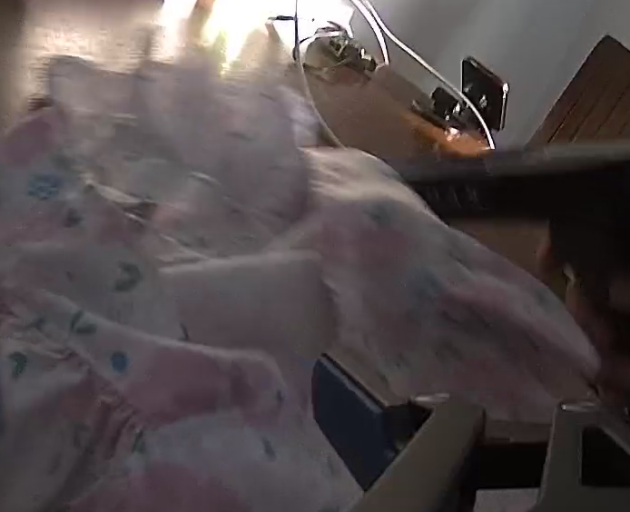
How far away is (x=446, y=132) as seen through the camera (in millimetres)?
672

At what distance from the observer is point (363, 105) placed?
0.615 meters

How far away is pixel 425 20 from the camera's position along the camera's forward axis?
3.717 ft

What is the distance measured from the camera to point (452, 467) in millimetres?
87

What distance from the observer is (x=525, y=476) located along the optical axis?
3.83 inches

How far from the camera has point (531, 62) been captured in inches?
54.95

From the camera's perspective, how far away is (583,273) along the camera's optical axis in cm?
25.1

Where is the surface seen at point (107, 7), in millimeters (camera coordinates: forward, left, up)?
(525, 167, 207)

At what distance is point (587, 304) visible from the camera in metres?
0.256

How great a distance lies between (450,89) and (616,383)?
51.5cm

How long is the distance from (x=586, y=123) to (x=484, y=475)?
1117mm

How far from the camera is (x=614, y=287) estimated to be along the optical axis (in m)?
0.242

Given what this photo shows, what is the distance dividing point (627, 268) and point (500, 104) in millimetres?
523

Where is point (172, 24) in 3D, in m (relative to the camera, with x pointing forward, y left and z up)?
(0.564, 0.120, 0.202)

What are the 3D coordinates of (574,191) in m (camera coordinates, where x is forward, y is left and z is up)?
(0.242, -0.097, 0.022)
